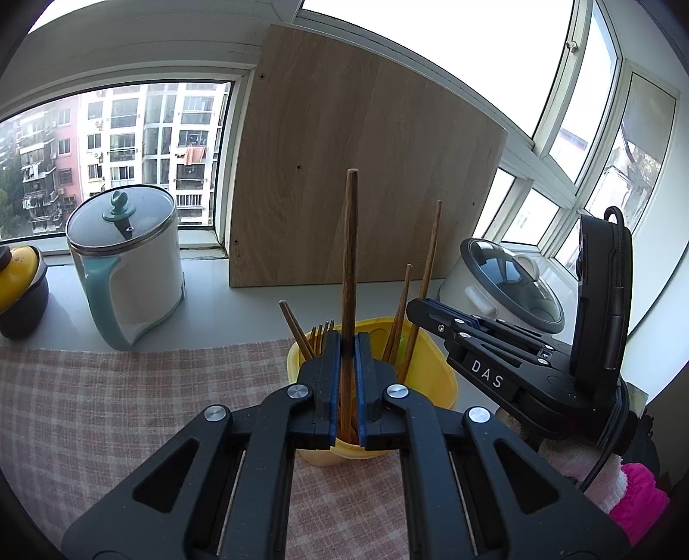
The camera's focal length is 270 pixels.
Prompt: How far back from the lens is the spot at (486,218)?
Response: I'd estimate 853 mm.

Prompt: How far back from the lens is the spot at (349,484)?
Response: I'd estimate 228 mm.

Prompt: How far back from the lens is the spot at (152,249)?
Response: I'd estimate 243 mm.

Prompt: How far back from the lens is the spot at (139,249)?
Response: I'd estimate 223 mm.

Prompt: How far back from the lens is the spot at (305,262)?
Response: I'd estimate 448 mm.

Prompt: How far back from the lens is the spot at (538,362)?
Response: I'd estimate 107 mm.

